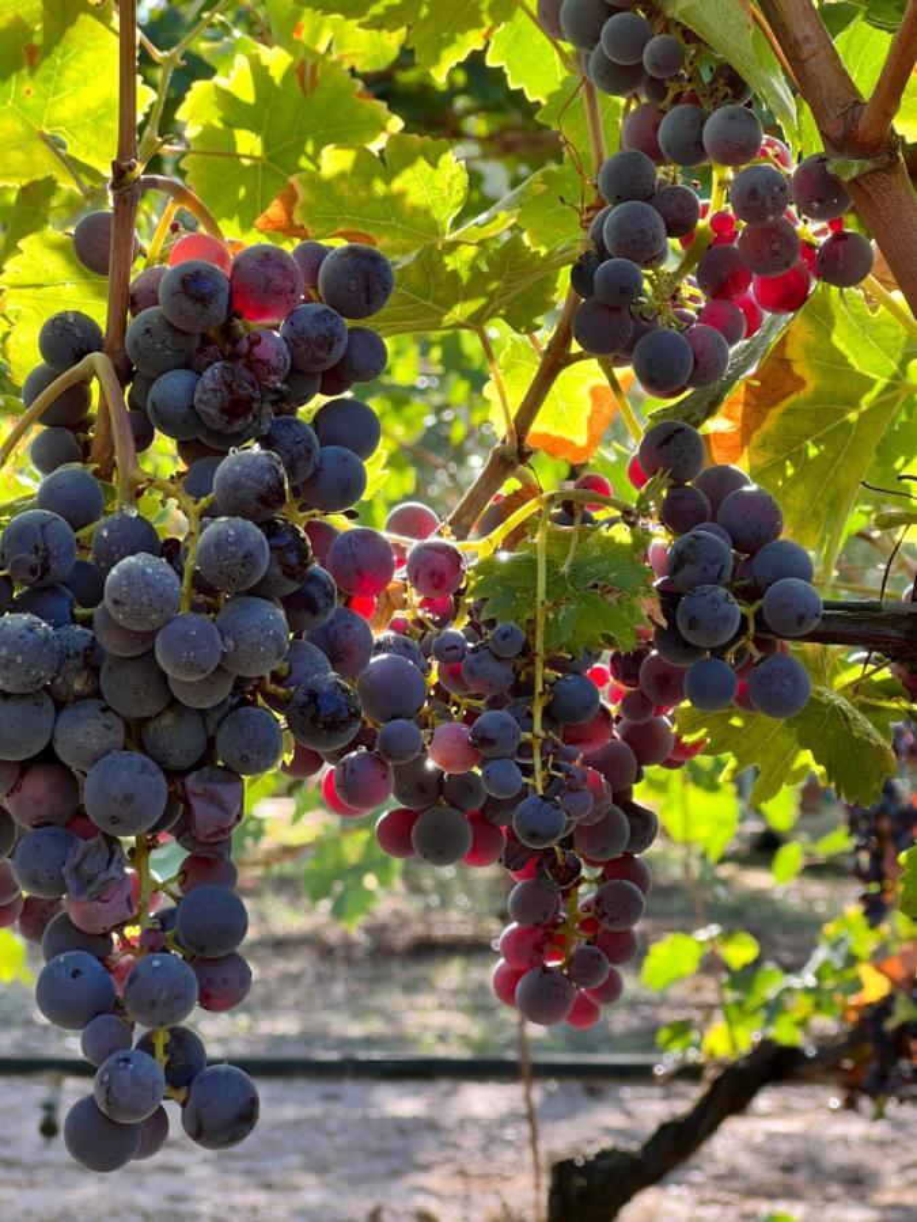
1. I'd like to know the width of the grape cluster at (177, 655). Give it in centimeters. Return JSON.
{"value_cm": 7.4}
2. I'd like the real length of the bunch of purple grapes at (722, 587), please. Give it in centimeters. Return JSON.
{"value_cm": 7.0}
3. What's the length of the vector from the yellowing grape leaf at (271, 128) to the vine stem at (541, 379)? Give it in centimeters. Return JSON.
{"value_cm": 14.7}
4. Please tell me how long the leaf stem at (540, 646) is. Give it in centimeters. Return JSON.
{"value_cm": 6.6}
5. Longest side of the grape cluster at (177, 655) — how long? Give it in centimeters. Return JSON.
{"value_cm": 19.0}
